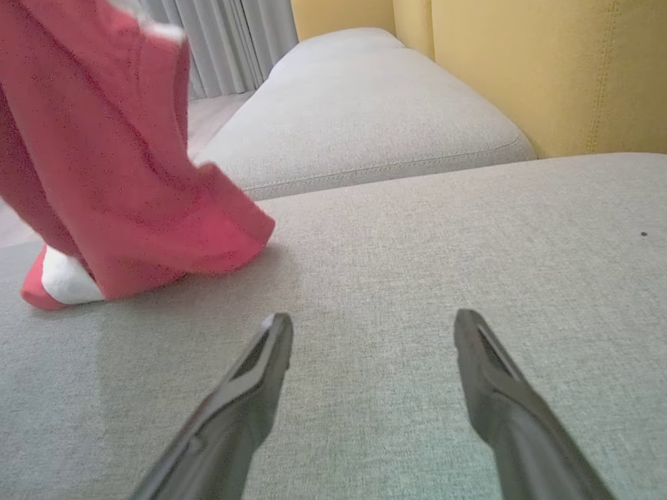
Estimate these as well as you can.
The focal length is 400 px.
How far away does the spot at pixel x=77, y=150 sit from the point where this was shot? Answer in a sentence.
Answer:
I'd say 8.3 inches.
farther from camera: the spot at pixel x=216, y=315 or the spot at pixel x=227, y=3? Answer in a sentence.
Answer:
The spot at pixel x=227, y=3 is further away.
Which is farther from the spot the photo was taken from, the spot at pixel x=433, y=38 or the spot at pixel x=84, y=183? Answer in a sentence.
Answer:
My answer is the spot at pixel x=433, y=38.
